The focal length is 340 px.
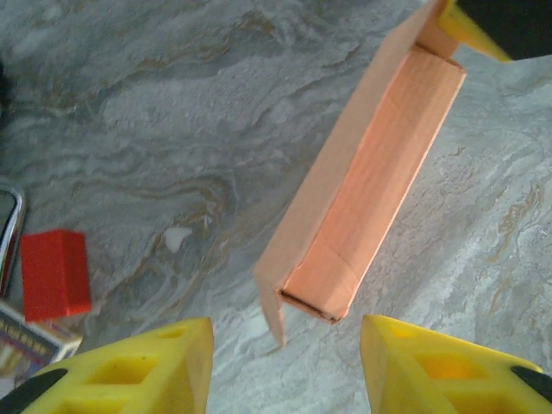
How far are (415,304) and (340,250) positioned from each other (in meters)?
0.132

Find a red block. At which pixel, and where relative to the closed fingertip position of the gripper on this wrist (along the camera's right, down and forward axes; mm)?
(55,273), offset (-154, 10, 135)

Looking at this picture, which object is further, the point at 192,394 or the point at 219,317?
the point at 219,317

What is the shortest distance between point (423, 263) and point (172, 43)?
0.917ft

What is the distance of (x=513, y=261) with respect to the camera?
0.261 m

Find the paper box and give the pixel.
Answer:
[371,181]

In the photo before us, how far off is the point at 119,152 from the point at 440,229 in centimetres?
26.5

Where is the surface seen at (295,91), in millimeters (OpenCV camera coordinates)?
(13, -98, 287)

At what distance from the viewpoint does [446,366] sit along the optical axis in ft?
0.230

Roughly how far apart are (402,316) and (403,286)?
22mm

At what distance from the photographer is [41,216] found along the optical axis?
26.5cm

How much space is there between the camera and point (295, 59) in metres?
0.292

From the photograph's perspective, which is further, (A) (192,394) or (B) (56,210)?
(B) (56,210)

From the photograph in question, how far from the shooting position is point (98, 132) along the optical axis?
0.278 m

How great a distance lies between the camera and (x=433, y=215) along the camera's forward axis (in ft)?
0.878

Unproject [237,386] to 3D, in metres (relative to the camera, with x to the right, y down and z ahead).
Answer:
(-0.031, 0.129, 0.243)

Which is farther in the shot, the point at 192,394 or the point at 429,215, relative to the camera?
the point at 429,215

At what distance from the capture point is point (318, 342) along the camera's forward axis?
24.9 centimetres

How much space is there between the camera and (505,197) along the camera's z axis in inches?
10.66
